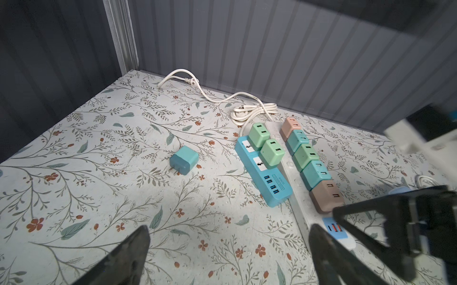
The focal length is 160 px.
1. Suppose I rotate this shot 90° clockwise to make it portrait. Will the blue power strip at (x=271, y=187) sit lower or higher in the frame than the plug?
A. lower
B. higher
A.
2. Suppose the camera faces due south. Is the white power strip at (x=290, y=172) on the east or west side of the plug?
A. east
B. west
B.
